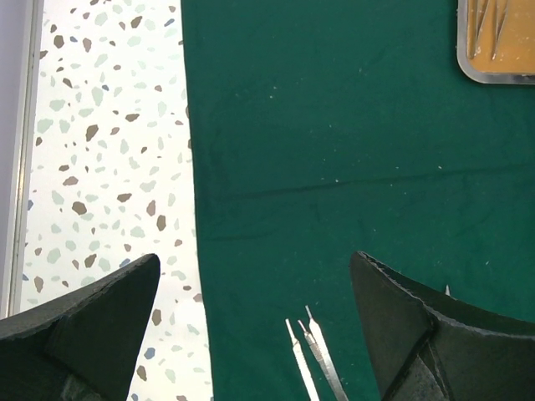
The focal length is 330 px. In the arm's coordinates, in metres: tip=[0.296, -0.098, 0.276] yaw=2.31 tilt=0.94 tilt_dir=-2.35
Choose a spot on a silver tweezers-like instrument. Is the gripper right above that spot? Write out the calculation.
Silver tweezers-like instrument: at (314, 338)
Going straight down, the gripper lands at: (275, 242)
Error right in the image ≈ 0.049 m
Error up in the image ≈ -0.117 m
Image right, in the arm's axes = (cos(yaw), sin(yaw)) = (cos(2.31), sin(2.31)) = (-0.674, 0.739)
Image up, in the arm's axes = (-sin(yaw), cos(yaw)) = (-0.739, -0.674)
Move = error right * image right + error up * image up = 0.049 * (-0.674, 0.739) + (-0.117) * (-0.739, -0.674) = (0.053, 0.115) m
Goal = tip + move = (0.296, -0.098) + (0.053, 0.115) = (0.349, 0.017) m
Length of the move = sqrt(0.053^2 + 0.115^2) = 0.127 m
Lined up (within 0.02 m)? 0.127 >= 0.02, so no
